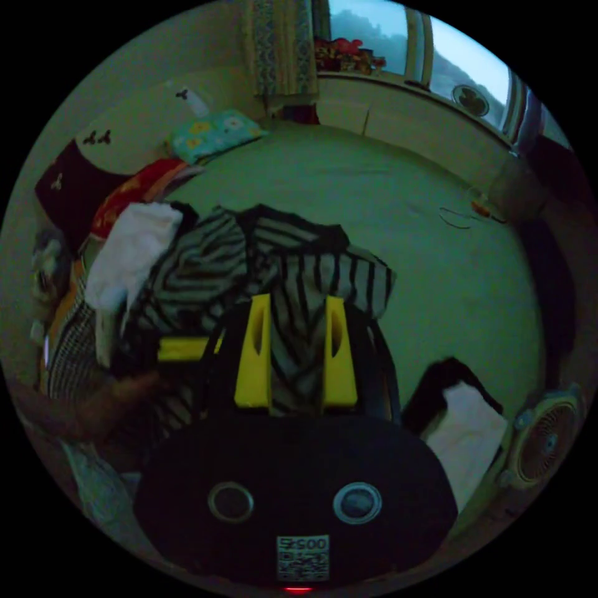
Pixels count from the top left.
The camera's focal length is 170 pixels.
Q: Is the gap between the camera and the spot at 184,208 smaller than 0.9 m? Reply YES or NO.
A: YES
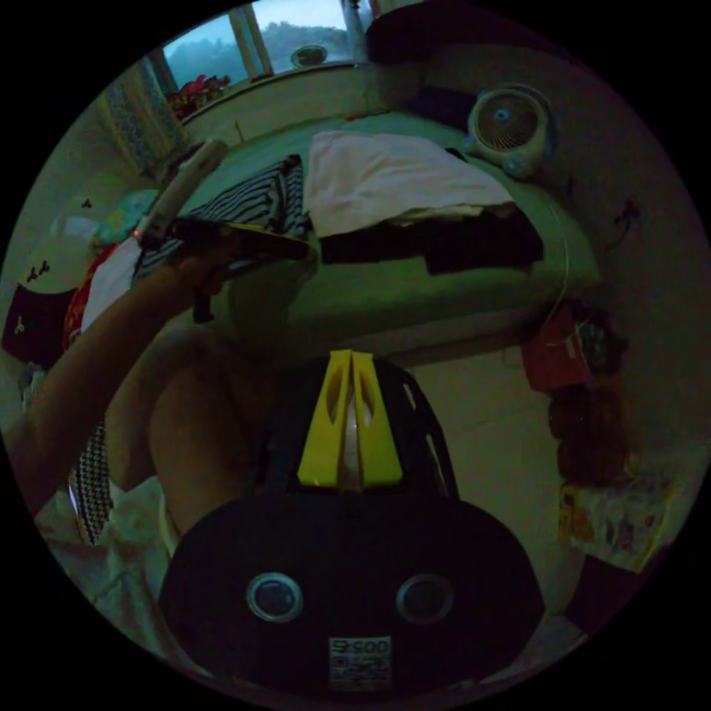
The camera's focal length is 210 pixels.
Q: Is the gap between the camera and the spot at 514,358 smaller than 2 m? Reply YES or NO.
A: YES
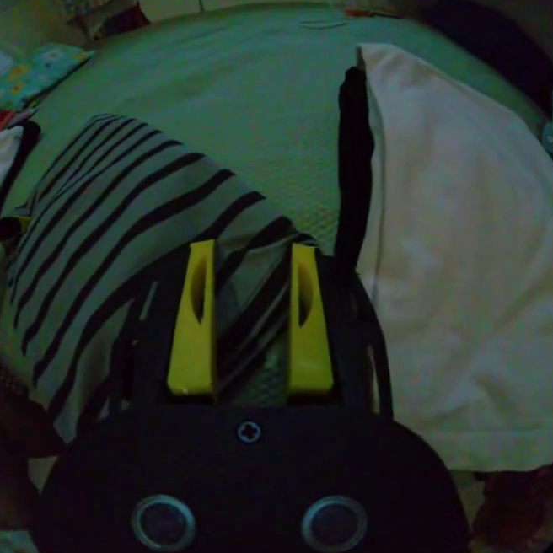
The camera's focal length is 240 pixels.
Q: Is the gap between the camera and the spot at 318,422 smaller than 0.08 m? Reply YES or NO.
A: YES
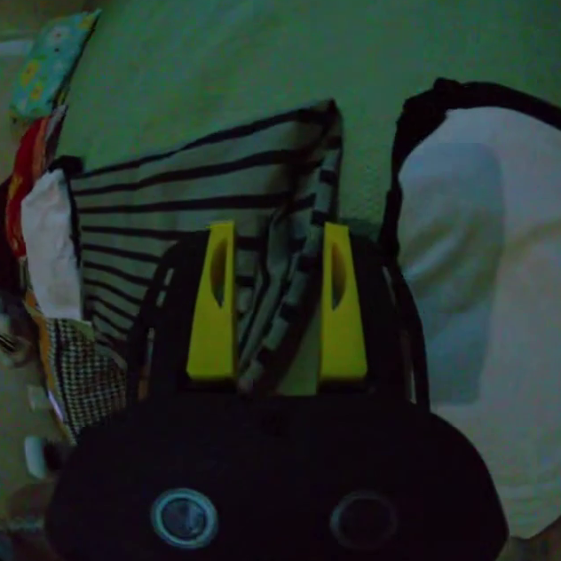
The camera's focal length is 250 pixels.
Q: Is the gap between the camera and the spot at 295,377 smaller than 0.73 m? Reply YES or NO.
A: YES
